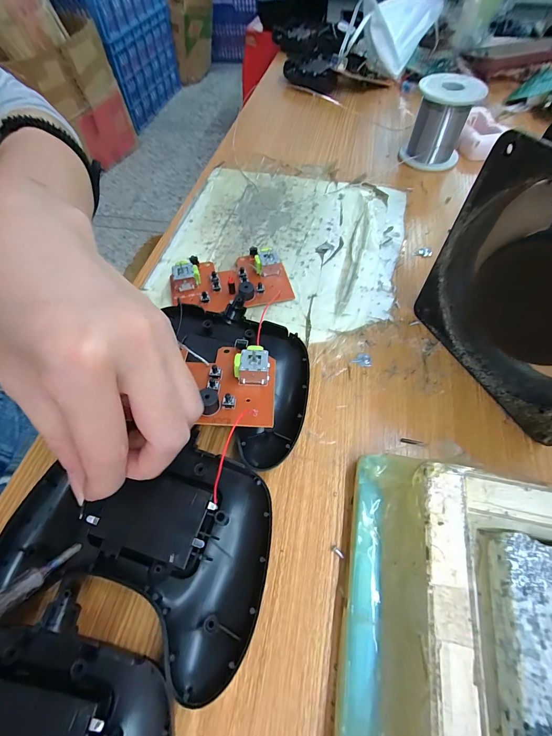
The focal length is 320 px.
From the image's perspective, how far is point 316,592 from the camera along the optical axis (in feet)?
0.502

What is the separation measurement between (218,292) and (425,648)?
0.749 ft

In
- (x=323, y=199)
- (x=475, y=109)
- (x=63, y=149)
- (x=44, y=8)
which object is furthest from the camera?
(x=44, y=8)

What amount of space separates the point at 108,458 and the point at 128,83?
2443 millimetres

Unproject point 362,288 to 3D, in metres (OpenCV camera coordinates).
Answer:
(0.068, -0.062, 0.254)

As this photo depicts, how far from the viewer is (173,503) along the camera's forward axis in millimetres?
162

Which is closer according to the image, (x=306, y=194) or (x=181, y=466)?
(x=181, y=466)

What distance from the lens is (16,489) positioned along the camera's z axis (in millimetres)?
180

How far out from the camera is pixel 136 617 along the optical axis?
15.0 cm

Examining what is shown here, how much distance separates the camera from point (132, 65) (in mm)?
1767

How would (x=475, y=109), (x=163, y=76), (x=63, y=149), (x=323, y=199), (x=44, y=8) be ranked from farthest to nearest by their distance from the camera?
(x=163, y=76), (x=44, y=8), (x=475, y=109), (x=323, y=199), (x=63, y=149)

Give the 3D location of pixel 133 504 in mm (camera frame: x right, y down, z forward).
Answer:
(-72, 69, 162)

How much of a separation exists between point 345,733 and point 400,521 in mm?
78

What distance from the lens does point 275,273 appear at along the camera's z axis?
10.10 inches

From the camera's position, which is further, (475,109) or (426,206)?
(475,109)

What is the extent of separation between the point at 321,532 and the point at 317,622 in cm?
3.7

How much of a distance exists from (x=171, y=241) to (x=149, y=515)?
226 millimetres

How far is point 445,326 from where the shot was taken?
0.727 feet

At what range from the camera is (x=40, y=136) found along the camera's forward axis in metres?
0.206

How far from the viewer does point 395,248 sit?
0.278 m

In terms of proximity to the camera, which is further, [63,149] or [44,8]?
[44,8]

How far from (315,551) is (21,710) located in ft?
0.427

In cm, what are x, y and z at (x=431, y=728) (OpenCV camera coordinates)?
(4.9, 11.4, 10.2)
